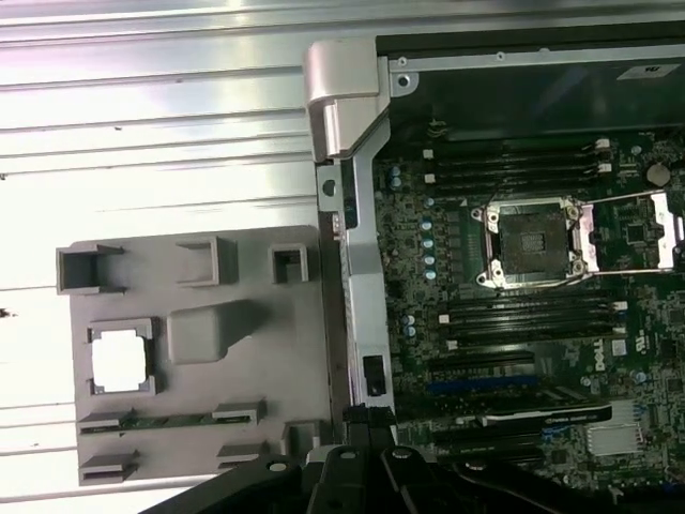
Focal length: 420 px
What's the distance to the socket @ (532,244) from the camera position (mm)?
It's roughly 359 mm from the lens.
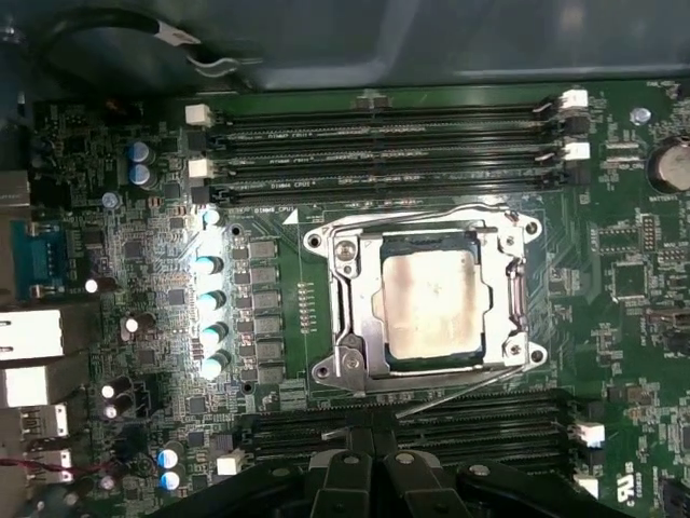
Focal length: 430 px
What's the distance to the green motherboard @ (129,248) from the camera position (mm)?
It's roughly 177 mm from the lens.
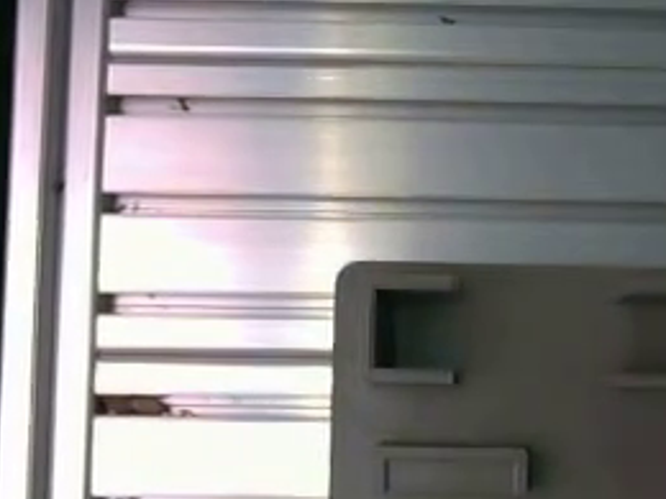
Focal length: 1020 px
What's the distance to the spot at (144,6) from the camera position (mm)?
It's roughly 435 mm from the lens.
